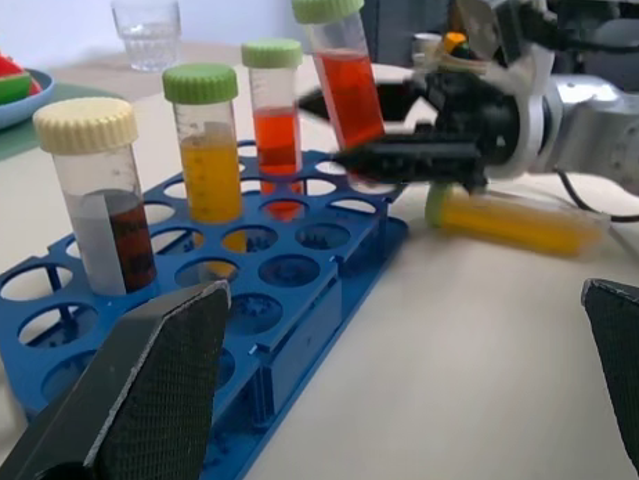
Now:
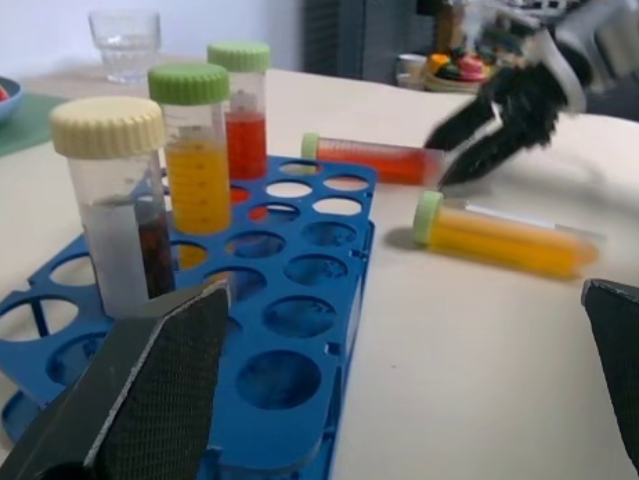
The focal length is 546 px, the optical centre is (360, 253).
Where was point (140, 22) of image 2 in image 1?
[160, 11]
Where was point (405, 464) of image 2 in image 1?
[418, 425]
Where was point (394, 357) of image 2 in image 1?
[408, 332]
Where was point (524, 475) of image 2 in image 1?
[524, 435]
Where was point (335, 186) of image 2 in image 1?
hidden
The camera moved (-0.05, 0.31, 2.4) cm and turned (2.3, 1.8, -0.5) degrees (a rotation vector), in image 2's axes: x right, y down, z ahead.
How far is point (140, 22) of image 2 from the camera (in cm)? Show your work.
Match in image 1: (160, 11)
Lens distortion: small
Corrected for the turn = (160, 11) rotated by (-2.3, -1.8, 0.5) degrees = (146, 32)
Disparity in y = 32 - 22 = 10 px
Pixels from centre = 32 - 253 = -221 px
Depth = (focal length * move down - pixels from centre * move ahead) / disparity = (546 * 0.31 - (-221) * 2.4) / 10 = (169.26 - (-530.4)) / 10 = 699.66 / 10 = 70.0 cm
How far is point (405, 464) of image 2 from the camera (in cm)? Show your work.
Match in image 1: (418, 425)
Lens distortion: small
Corrected for the turn = (418, 425) rotated by (-2.3, -1.8, 0.5) degrees = (400, 449)
Disparity in y = 449 - 464 = -15 px
Pixels from centre = 449 - 253 = 196 px
Depth = (focal length * move down - pixels from centre * move ahead) / disparity = (546 * 0.31 - 196 * 2.4) / (-15) = (169.26 - 470.4) / (-15) = -301.14 / (-15) = 20.1 cm
